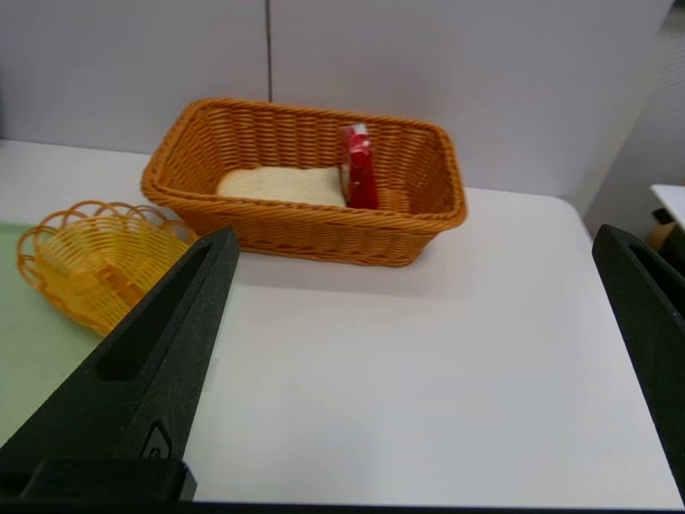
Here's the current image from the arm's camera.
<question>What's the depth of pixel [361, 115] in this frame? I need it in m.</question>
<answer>0.531 meters</answer>
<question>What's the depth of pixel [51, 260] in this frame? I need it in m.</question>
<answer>0.406 meters</answer>
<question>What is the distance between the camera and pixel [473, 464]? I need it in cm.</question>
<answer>33.0 centimeters</answer>
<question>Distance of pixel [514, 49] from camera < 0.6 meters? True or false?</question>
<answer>true</answer>
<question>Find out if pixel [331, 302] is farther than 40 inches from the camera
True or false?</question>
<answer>false</answer>
